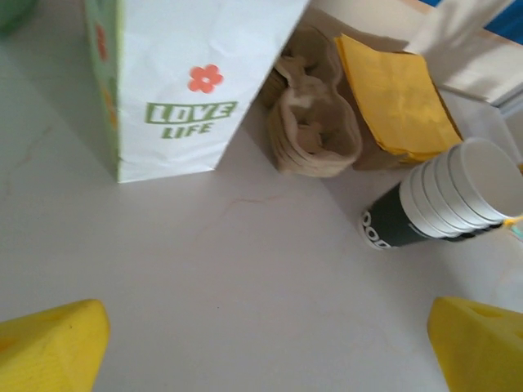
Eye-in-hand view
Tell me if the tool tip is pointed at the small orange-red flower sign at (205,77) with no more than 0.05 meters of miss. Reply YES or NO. NO
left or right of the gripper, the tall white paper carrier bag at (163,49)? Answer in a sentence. It's left for the tall white paper carrier bag at (163,49).
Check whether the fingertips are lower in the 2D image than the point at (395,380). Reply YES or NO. NO.
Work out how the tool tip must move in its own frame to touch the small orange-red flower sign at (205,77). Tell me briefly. You'd move 0.044 meters left, 0.048 meters up and 0.176 meters forward.
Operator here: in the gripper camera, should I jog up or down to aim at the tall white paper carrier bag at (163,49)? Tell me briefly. Move the hand up.
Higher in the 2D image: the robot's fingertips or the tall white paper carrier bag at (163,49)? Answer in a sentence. In the 2D image, the tall white paper carrier bag at (163,49) appears higher than the robot's fingertips.
